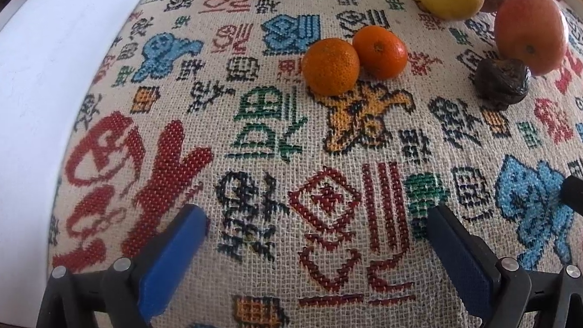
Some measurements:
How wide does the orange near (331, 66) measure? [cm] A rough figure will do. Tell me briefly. The span of the orange near (331, 66) from edge to edge is 3 cm.
